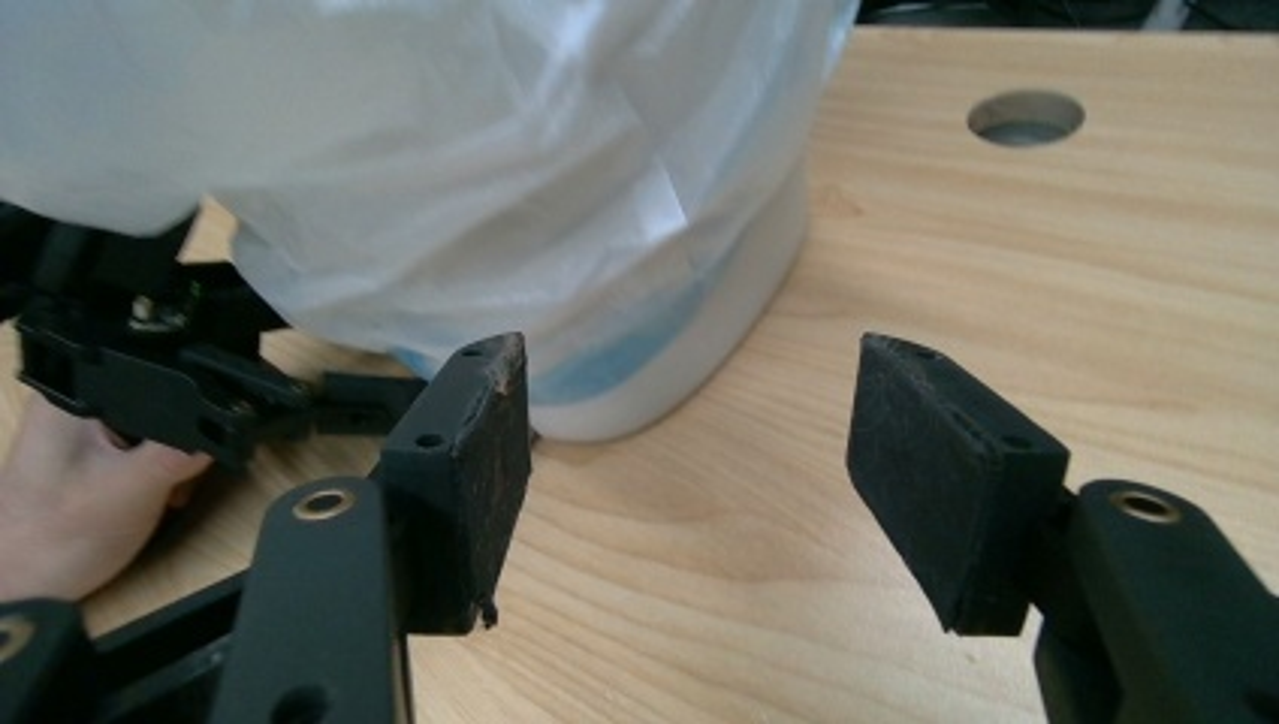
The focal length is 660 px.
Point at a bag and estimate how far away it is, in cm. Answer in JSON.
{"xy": [496, 167], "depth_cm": 13.8}
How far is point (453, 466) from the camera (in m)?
0.072
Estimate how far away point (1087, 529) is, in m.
0.065
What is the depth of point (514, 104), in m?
0.130
